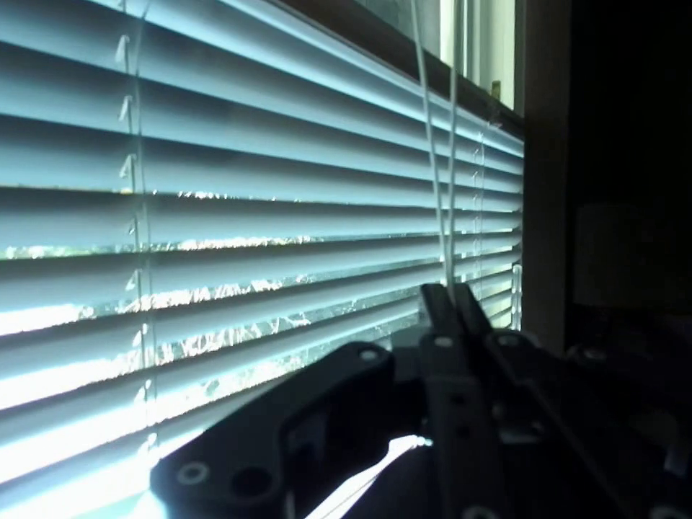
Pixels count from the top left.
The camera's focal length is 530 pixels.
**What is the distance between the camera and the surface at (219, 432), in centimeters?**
9.4 cm

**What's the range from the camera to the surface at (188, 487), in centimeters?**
8.2 cm

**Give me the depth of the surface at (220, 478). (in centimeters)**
8.4 cm

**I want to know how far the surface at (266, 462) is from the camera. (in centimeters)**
8.8 cm

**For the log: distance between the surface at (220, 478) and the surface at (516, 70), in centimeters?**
70.1 cm

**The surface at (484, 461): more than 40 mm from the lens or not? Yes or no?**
Yes

